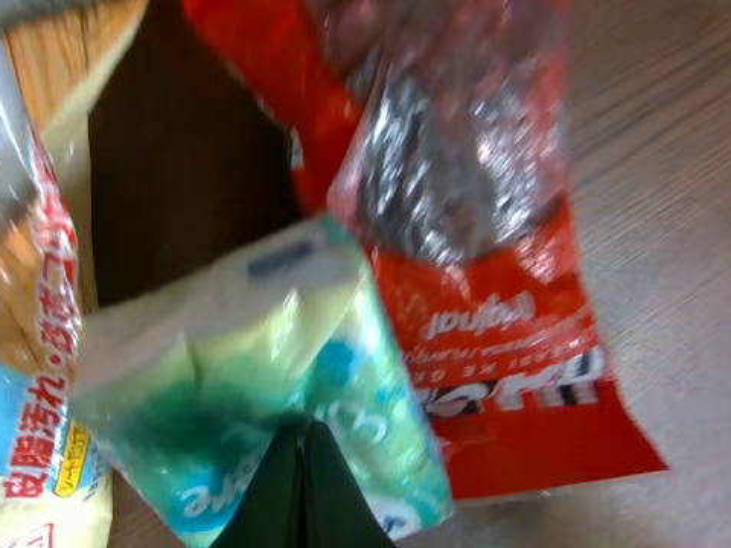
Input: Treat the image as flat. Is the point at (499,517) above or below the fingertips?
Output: below
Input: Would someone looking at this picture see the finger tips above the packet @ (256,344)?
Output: no
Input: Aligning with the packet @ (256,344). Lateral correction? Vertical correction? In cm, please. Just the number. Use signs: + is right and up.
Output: -0.7, 2.7
